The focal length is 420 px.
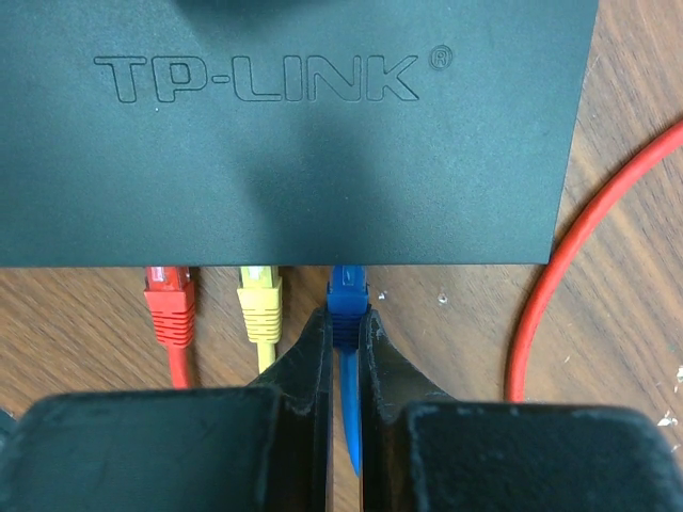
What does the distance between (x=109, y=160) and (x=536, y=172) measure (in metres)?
0.105

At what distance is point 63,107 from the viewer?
0.096 meters

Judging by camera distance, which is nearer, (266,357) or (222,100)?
(222,100)

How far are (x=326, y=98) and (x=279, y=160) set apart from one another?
0.061ft

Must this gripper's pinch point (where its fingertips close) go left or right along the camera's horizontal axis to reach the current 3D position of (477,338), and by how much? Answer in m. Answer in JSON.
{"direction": "right", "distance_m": 0.050}

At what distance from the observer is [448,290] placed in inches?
5.94

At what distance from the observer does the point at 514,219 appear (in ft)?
0.365

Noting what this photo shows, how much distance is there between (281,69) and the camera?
93 millimetres

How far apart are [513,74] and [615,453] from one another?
0.086 meters

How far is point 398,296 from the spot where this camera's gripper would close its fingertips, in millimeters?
20

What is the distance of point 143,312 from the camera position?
152 mm

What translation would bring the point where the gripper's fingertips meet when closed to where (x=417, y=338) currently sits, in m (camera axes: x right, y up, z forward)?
(0.027, -0.011, 0.009)

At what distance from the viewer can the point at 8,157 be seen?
0.327 ft

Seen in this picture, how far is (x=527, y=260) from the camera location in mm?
119

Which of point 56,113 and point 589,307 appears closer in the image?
point 56,113

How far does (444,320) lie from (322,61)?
0.329 ft

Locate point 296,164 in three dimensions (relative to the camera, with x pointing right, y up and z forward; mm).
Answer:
(-13, 24, 102)

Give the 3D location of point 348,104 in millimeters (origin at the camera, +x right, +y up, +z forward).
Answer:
(0, 36, 96)

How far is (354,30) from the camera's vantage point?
90 millimetres

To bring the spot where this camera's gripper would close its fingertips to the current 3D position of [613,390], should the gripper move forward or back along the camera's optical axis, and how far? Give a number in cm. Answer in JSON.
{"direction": "forward", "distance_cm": 2.1}

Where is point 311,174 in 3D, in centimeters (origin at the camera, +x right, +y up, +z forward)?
(-1.0, 2.2, 10.3)

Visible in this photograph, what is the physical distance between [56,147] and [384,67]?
80 mm

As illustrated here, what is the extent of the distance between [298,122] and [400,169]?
27mm

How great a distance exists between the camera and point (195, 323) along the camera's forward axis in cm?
15.4
